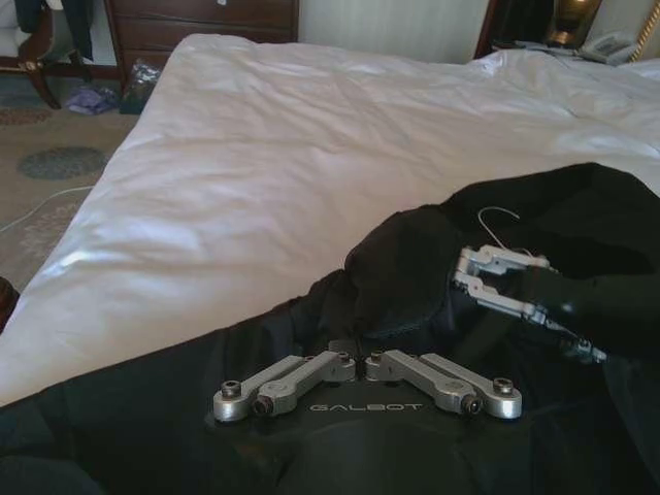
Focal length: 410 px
How far into the scene is the point at (x=374, y=105), counting from the camera? 92.5 centimetres.
Of the point at (x=464, y=51) and the point at (x=68, y=268), which has the smaller depth? The point at (x=68, y=268).
Let me know the depth of the point at (x=423, y=32). 325.6 centimetres.
the camera and the point at (x=122, y=377) less than 10 centimetres apart? Yes or no? No.
depth from camera for the point at (x=190, y=61) 107.3 centimetres.
Less than 270 centimetres between the lens and the point at (x=565, y=90)? Yes or no? Yes.
The point at (x=565, y=90) from the point at (x=122, y=377), distance? 131.9 centimetres.
